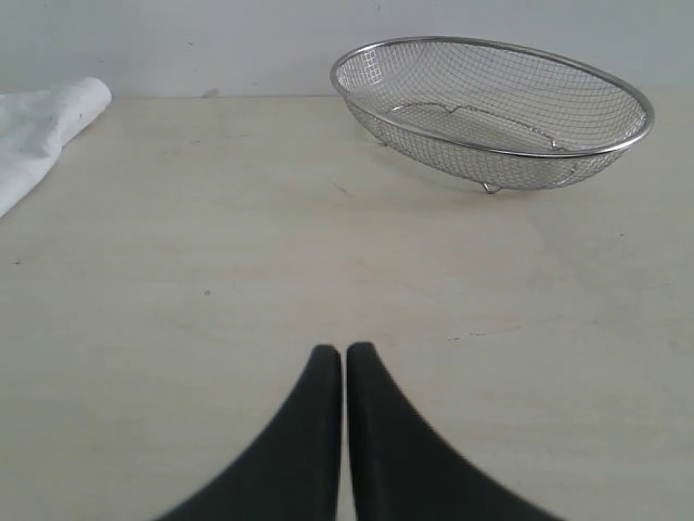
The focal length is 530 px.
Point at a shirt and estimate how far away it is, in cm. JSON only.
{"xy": [43, 130], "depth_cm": 56.2}
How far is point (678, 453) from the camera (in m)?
0.280
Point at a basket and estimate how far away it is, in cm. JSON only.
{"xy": [495, 114], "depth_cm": 61.7}
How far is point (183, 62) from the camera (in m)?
0.657
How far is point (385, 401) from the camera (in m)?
0.090
